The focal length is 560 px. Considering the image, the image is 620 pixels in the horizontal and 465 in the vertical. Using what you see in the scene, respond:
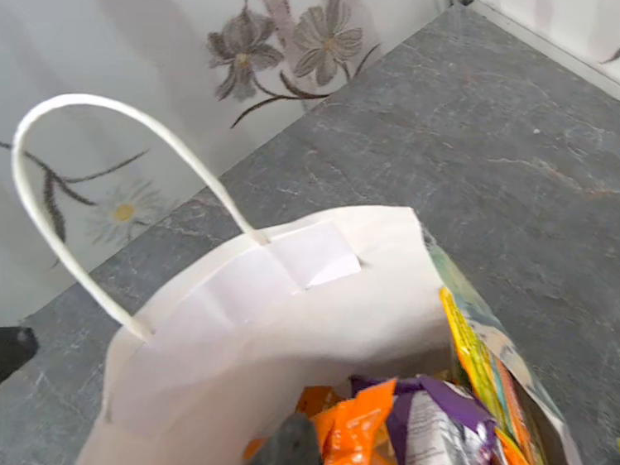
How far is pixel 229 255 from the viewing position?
29.6cm

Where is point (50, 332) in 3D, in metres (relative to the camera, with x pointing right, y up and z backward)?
(-0.230, -0.079, -0.654)

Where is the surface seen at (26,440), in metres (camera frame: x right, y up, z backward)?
(-0.221, -0.155, -0.602)

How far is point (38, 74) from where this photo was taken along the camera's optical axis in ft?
1.878

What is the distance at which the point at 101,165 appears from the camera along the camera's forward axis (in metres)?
0.660

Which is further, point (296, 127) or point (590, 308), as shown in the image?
point (296, 127)

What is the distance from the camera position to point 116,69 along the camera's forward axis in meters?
0.603

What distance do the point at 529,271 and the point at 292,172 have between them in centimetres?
28.5

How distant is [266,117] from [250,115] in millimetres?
23

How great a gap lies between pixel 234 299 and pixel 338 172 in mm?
342

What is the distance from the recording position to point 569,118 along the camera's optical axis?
56.8 centimetres

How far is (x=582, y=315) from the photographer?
469 mm

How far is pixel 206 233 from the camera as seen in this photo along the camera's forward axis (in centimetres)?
65.3

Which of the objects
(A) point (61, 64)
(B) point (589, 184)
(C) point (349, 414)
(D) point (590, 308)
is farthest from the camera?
(A) point (61, 64)

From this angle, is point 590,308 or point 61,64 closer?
point 590,308

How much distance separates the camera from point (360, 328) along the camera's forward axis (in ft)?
1.191

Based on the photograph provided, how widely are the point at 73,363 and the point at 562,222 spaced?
0.470m

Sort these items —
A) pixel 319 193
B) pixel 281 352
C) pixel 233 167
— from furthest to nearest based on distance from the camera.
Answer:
pixel 233 167 → pixel 319 193 → pixel 281 352

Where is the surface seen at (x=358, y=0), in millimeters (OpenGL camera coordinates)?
(58, 273, -690)

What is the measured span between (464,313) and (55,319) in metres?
0.516

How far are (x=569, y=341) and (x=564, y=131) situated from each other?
22.2 cm

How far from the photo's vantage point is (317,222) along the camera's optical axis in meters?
0.288

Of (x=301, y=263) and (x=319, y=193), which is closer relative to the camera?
(x=301, y=263)
